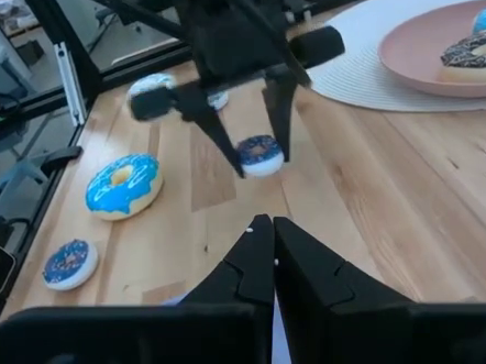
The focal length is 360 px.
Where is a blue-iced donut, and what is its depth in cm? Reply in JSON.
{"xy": [260, 150], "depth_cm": 31.7}
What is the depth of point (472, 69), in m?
0.310
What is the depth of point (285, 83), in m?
0.292
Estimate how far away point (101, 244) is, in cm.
34.8
